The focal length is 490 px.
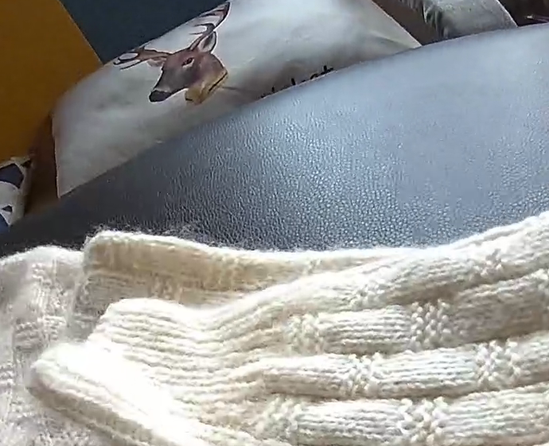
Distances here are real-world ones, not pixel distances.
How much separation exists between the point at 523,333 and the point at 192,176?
20.1 cm

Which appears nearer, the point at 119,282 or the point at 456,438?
the point at 456,438

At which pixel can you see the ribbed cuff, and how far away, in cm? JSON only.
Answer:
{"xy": [134, 397], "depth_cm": 13.6}

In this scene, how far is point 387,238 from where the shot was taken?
0.625 ft

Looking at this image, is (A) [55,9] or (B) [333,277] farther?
(A) [55,9]

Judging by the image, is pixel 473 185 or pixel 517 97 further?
pixel 517 97

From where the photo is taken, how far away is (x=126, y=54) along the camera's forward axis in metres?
0.681

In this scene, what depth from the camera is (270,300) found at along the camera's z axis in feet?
0.560

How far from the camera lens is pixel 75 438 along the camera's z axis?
153 millimetres

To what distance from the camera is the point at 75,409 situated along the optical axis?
0.131 m

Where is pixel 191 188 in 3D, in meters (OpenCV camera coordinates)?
(-0.045, -0.020, 0.270)

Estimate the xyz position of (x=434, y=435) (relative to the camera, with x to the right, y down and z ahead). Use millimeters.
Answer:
(45, 55, 120)

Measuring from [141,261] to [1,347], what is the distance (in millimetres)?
95

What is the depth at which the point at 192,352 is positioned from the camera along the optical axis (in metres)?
0.166

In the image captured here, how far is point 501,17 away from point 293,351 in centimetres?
36.7

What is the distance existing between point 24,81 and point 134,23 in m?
0.215

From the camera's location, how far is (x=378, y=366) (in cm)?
14.1

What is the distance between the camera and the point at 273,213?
228 millimetres
